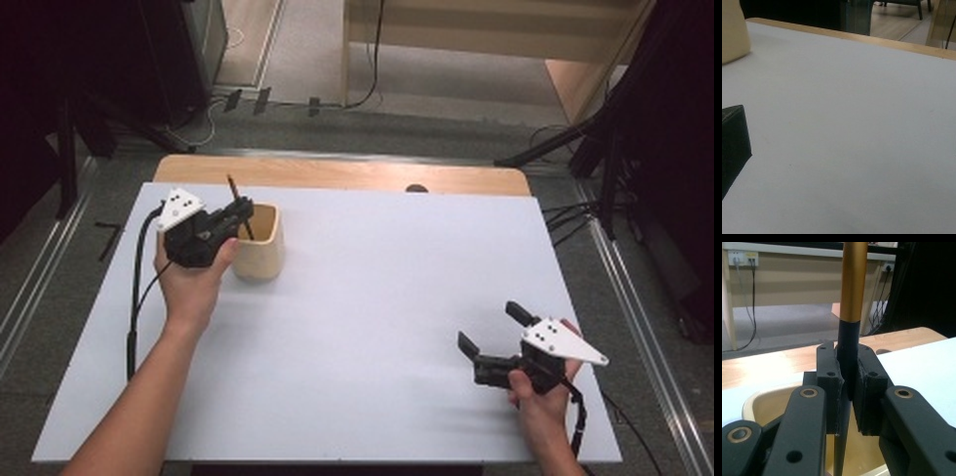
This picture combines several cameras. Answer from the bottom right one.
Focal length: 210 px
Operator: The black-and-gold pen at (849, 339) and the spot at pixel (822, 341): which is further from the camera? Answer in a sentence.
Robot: Between the black-and-gold pen at (849, 339) and the spot at pixel (822, 341), the more distant from the lens is the spot at pixel (822, 341).
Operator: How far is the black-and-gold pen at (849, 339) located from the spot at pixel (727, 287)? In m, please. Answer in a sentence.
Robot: Between the black-and-gold pen at (849, 339) and the spot at pixel (727, 287), the distance is 1.458 metres.
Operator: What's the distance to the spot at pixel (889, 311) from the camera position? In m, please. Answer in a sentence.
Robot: The spot at pixel (889, 311) appears at a camera distance of 1.546 metres.
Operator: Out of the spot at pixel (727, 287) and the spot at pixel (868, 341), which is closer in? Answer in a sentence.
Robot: Measured from the camera, the closer of the spot at pixel (727, 287) and the spot at pixel (868, 341) is the spot at pixel (868, 341).
